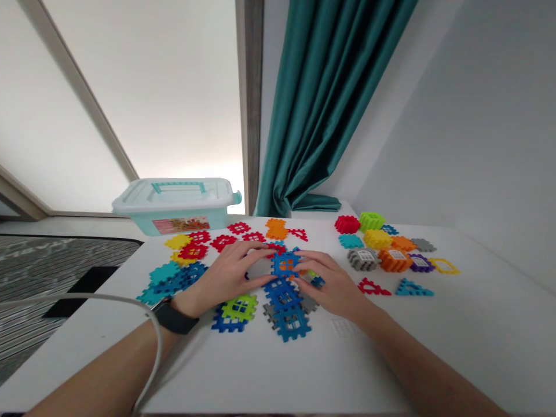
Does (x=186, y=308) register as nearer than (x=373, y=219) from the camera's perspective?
Yes

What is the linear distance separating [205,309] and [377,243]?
410mm

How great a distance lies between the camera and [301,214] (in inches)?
40.67

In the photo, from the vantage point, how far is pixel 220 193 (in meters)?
0.455

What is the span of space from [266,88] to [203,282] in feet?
3.216

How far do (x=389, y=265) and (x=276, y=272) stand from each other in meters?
0.259

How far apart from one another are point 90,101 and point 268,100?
81.4cm

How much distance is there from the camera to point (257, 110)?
83.0 centimetres

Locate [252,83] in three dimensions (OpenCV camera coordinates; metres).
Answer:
(-0.105, -0.690, 0.749)

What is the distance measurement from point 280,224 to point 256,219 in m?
0.075

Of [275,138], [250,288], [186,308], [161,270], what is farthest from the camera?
[275,138]

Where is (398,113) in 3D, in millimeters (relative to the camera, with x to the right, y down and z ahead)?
(582, -609, 870)

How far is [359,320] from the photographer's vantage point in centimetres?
25.6

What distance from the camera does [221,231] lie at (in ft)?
1.602

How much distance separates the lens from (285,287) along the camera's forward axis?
345 mm

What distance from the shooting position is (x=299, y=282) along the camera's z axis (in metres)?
0.298

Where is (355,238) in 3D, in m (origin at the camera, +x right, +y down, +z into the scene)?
(0.212, 0.110, 0.492)

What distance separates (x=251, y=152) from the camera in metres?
0.990

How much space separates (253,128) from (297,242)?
0.788 meters

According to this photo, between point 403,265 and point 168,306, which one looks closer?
point 168,306

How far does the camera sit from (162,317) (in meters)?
0.228

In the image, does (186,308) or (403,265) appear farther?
(403,265)

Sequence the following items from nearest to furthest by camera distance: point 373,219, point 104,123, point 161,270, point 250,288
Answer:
point 250,288, point 161,270, point 373,219, point 104,123
